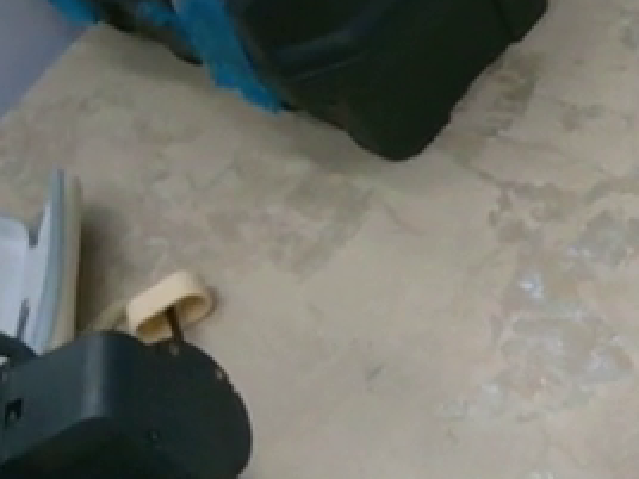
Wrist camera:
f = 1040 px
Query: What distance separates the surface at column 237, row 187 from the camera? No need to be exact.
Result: 0.78 meters.
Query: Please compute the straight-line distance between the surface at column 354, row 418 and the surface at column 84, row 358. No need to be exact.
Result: 0.29 meters.
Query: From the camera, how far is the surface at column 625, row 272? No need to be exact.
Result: 0.59 meters.
